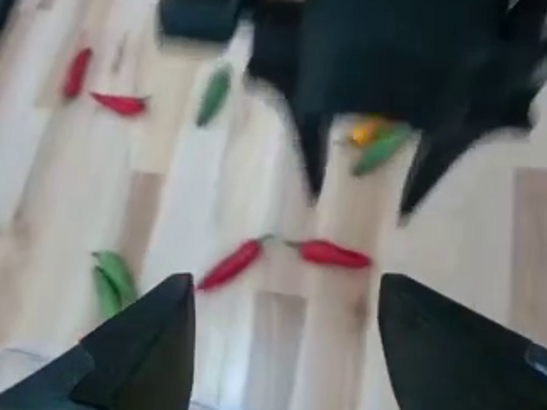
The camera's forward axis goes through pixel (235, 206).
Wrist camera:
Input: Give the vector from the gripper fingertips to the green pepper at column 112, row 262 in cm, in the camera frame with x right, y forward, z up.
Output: -10.5, 31.4, -2.4
